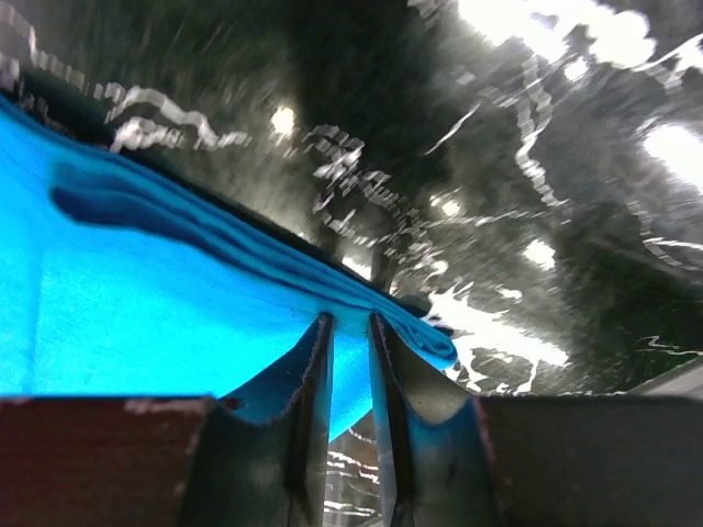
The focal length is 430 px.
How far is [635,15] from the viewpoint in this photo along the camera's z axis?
0.282 feet

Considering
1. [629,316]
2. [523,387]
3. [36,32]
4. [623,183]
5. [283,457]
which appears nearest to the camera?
[283,457]

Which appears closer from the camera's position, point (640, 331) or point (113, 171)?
point (113, 171)

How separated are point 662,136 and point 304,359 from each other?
0.335 feet

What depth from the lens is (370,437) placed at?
0.713 ft

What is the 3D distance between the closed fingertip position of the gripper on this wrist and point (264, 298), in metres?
0.03

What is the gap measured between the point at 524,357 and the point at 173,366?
14.0 centimetres

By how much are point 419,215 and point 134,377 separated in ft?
0.46

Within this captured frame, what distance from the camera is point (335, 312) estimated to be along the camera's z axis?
14.6 centimetres

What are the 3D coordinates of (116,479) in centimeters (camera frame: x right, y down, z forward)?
(-1.7, 1.5, 3.1)

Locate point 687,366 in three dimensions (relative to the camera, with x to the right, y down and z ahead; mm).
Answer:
(130, 39, 167)

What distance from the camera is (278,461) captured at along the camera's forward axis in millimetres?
66

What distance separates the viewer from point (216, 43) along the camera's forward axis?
9.2 cm

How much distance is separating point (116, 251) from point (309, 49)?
0.08 meters

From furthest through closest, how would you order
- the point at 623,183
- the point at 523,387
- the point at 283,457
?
1. the point at 523,387
2. the point at 623,183
3. the point at 283,457

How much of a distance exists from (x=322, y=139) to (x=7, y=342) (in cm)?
15.4

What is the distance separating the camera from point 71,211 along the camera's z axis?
0.12 meters

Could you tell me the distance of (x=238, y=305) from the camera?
146 millimetres

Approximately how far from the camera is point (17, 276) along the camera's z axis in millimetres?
140

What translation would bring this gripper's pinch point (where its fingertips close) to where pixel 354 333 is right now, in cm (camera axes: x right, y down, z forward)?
(0.1, 0.4, 0.3)

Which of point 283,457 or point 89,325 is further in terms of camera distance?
point 89,325

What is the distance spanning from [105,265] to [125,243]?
1.4 cm

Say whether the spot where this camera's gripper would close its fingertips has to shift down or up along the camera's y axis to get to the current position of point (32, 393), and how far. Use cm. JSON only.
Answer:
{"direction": "down", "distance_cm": 3.7}

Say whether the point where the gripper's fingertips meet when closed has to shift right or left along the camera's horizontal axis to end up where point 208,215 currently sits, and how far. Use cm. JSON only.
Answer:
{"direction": "left", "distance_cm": 4.0}

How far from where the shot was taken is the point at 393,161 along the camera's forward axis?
11.0cm

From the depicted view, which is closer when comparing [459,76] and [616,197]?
[459,76]

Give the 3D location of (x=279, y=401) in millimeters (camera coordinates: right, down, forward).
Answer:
(-14, 24, 78)
